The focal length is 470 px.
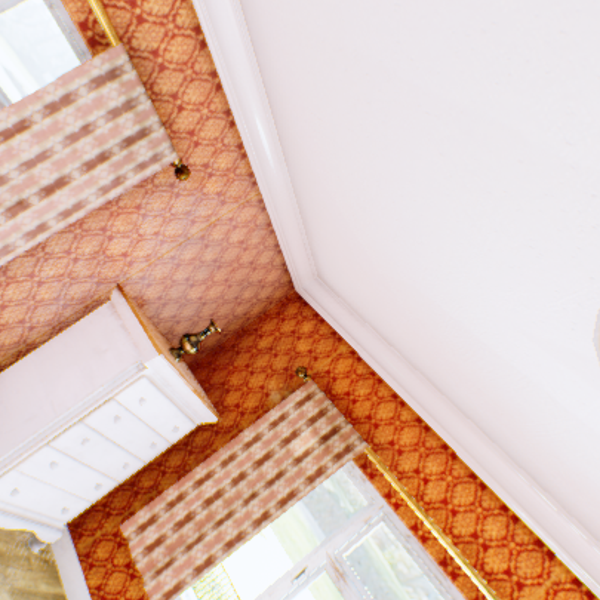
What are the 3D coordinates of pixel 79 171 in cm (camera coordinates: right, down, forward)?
(-127, -74, 266)

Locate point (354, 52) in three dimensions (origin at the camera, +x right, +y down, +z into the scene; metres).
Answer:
(0.23, -1.08, 2.09)

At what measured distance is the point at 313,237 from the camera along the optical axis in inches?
161

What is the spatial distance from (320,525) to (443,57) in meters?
74.8

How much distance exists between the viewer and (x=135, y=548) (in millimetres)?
3525

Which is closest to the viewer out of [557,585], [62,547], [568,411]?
[568,411]

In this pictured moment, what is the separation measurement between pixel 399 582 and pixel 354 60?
2925 inches

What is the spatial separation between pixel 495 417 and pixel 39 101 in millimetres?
3266

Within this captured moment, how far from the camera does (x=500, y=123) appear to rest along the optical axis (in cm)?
167

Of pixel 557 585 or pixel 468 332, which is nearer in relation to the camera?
pixel 468 332

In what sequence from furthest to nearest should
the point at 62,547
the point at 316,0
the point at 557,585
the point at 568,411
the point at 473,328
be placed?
the point at 62,547, the point at 557,585, the point at 473,328, the point at 568,411, the point at 316,0

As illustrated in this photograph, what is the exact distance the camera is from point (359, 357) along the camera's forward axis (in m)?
4.19

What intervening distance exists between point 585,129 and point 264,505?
312cm

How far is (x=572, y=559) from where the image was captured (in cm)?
305

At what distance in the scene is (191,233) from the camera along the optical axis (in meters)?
3.54

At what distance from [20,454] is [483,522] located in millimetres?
3065

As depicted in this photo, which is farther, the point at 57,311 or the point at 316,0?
the point at 57,311

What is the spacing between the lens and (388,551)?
216 feet

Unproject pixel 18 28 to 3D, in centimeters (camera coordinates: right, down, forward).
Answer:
(-3574, -3432, 5856)

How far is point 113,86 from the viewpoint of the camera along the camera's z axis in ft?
8.17

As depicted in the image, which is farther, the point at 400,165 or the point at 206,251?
the point at 206,251

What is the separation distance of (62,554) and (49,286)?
2217 millimetres

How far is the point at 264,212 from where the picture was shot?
152 inches
